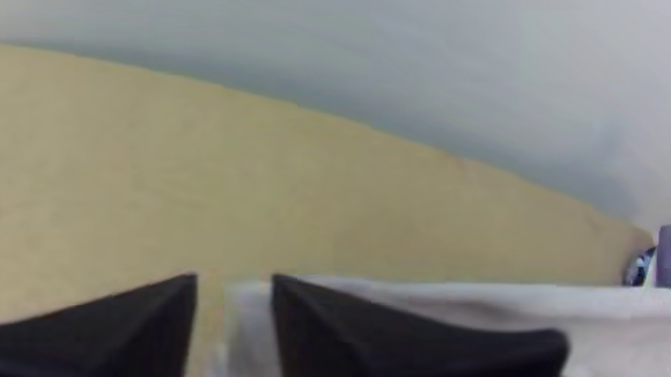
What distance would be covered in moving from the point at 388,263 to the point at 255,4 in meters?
0.253

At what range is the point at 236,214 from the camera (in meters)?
0.292

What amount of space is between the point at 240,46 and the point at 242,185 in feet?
0.476

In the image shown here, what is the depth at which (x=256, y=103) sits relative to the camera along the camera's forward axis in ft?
1.223

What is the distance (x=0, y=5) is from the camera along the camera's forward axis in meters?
0.259

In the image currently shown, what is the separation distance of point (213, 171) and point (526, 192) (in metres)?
0.395

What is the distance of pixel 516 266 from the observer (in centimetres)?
39.3

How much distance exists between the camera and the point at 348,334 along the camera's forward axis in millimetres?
60

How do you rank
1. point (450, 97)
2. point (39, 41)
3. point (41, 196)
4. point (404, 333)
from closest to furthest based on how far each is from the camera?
point (404, 333) < point (41, 196) < point (39, 41) < point (450, 97)

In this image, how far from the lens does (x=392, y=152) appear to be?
0.412 meters

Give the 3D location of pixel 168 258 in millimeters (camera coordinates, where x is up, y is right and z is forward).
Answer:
(-48, -111, 249)

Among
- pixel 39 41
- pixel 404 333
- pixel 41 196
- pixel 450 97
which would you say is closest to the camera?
pixel 404 333

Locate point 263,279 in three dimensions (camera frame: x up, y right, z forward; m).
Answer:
(-0.063, -0.049, 0.270)

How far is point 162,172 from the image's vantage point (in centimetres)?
28.5

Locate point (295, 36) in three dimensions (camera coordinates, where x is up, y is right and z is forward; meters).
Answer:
(0.145, -0.033, 0.361)

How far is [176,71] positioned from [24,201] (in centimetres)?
20.8

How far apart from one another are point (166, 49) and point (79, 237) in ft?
0.694

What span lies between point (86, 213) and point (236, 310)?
0.127 m

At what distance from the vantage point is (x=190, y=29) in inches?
13.23

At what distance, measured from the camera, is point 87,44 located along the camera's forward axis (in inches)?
12.70

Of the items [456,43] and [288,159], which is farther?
[456,43]

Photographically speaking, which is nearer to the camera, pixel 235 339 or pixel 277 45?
pixel 235 339

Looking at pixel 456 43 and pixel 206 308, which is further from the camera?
pixel 456 43
